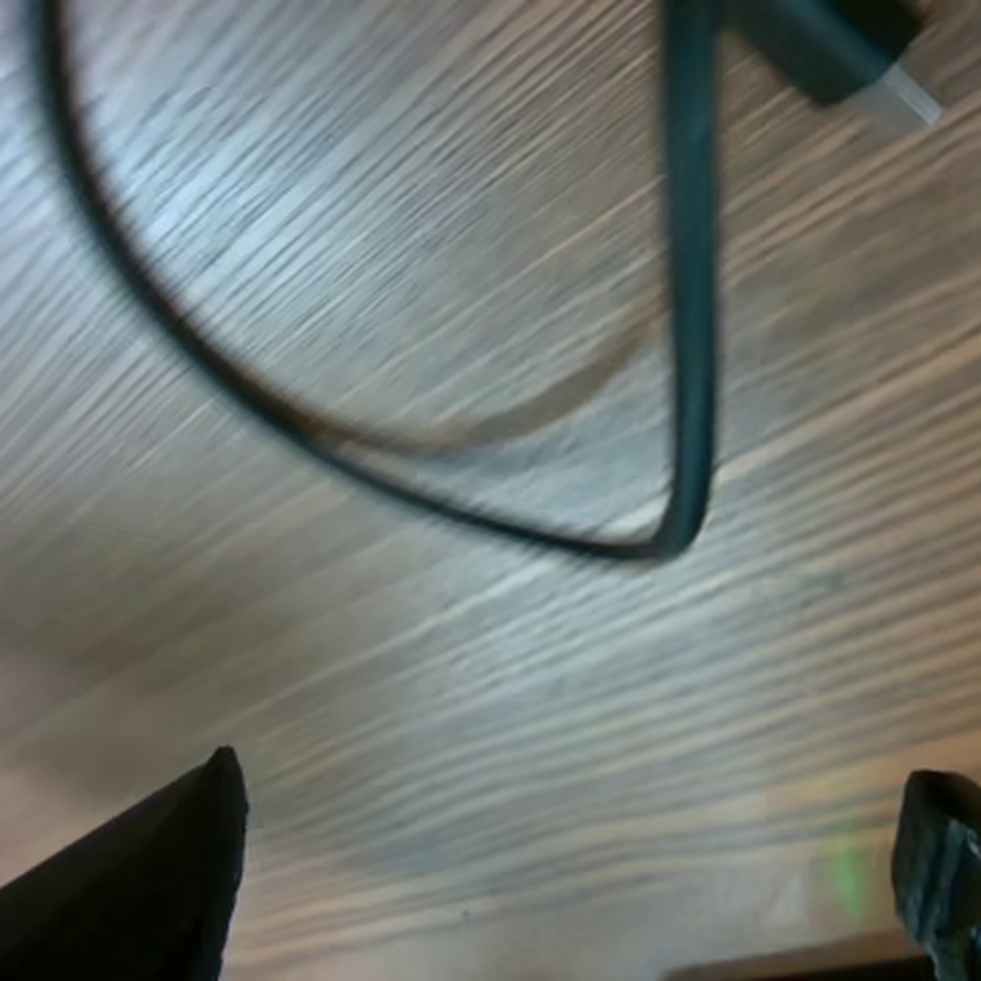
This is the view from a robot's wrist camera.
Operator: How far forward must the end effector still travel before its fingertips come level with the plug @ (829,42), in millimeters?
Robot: Still 65 mm.
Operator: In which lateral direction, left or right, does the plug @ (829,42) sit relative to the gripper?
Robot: Should be right.
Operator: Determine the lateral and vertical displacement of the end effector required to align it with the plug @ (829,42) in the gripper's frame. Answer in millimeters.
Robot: Go 34 mm to the right and 77 mm up.
